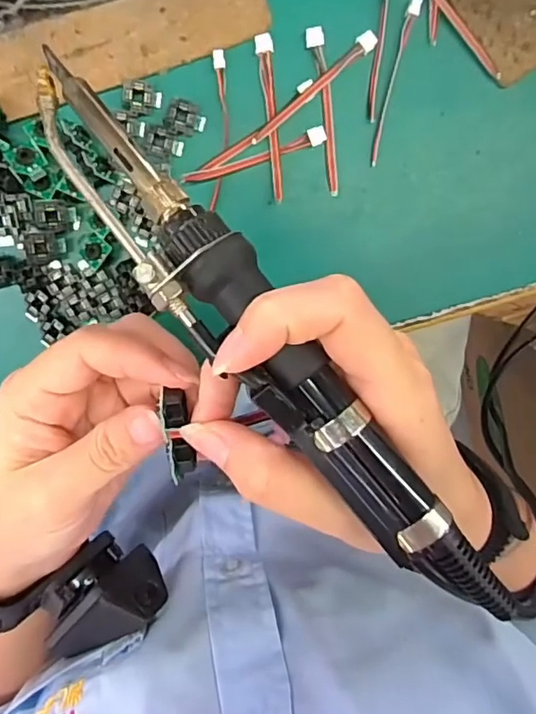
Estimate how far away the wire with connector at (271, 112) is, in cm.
26.5
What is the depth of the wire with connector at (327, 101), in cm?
26.8
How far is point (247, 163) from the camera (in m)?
0.266
